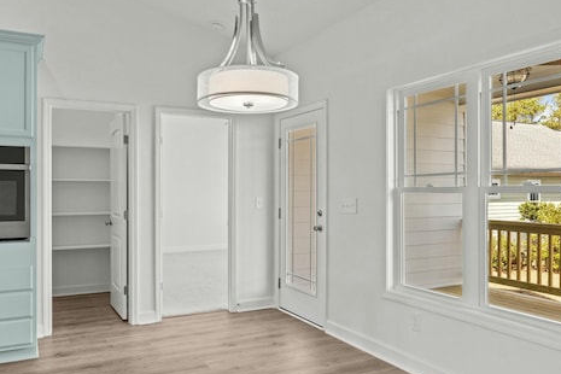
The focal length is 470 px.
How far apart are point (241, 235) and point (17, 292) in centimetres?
228

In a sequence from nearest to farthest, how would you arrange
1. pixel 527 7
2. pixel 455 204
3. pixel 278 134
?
pixel 527 7 → pixel 455 204 → pixel 278 134

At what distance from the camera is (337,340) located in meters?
4.15

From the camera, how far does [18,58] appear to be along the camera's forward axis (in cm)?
349

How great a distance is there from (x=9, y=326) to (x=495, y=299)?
342cm

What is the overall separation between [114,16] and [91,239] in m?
2.76

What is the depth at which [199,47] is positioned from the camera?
16.1 feet

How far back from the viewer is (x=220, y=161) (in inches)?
310

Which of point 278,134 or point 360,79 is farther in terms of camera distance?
point 278,134

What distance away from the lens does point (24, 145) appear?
3.53m

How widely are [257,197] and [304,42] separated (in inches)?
66.5

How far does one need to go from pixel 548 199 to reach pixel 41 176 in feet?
12.9

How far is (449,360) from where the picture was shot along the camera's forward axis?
126 inches

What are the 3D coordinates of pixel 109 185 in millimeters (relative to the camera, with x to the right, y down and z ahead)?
(-2215, -23, 5992)

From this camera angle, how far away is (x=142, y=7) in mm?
4631

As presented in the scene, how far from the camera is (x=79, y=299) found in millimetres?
5488

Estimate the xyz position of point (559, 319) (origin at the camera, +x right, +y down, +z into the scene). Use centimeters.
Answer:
(152, 72, 270)

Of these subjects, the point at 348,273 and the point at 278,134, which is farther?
the point at 278,134

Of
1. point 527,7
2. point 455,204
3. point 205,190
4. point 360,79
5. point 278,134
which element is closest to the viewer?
point 527,7

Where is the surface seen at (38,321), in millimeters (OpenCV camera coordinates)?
(-2176, 1208, 4128)

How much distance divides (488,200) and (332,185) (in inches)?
59.4

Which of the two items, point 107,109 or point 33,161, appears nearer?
point 33,161

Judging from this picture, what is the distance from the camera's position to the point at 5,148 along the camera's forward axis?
3472 mm
